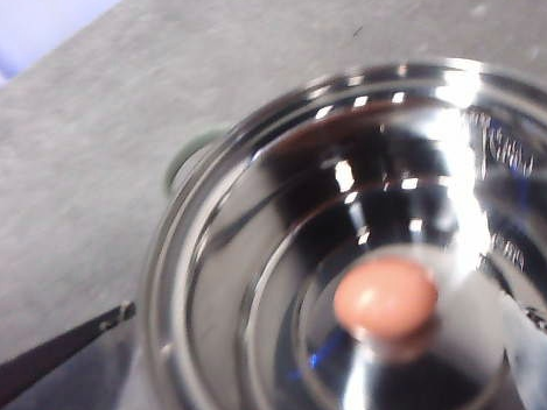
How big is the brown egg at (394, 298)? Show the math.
Actual size ≈ 5.2 cm
Opposite edges: (337, 287), (433, 306)
Size in pixels = sqrt((433 - 337)^2 + (306 - 287)^2) = 98 px
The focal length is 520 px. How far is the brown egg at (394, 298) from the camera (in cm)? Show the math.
Depth = focal length * actual size / size in pixels = 520 * 5.2 / 98 = 27.6 cm
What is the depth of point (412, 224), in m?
0.347
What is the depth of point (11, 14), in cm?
120.0
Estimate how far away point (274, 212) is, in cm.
32.0
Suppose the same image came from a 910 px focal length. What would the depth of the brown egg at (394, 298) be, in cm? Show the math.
Depth = focal length * actual size / size in pixels = 910 * 5.2 / 98 = 48.3 cm
